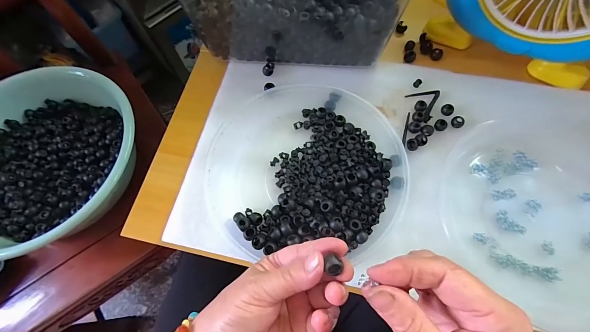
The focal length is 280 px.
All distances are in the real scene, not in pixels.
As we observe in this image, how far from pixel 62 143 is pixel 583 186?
76.1 cm

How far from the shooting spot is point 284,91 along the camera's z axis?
41.1 cm

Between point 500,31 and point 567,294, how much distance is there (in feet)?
1.13

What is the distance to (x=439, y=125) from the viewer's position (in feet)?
1.25

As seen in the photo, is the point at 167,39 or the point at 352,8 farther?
the point at 167,39

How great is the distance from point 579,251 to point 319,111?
34.0 centimetres

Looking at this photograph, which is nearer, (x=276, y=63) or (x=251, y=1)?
(x=251, y=1)

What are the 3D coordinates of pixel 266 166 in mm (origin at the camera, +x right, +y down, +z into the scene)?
(-36, 0, 366)

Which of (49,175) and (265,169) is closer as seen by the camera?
(265,169)

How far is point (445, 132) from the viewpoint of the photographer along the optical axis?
383 mm

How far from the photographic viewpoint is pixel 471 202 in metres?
0.35

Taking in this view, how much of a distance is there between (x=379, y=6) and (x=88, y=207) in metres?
0.46

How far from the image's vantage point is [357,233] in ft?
1.03

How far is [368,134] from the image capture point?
1.231ft

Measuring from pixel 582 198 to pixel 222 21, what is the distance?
50.3 centimetres

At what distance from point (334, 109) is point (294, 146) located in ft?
0.26

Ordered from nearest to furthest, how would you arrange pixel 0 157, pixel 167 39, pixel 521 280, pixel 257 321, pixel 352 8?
pixel 257 321 < pixel 521 280 < pixel 352 8 < pixel 0 157 < pixel 167 39

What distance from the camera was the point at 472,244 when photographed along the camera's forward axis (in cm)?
32.7

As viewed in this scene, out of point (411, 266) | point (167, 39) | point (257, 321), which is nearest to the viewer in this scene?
point (411, 266)

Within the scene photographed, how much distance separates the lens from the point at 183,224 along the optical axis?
1.120 ft

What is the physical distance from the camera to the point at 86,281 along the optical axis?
426 mm

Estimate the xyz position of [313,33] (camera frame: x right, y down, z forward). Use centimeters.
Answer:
(2.5, -17.8, 38.1)

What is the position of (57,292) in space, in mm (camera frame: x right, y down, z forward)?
(-355, 189, 424)
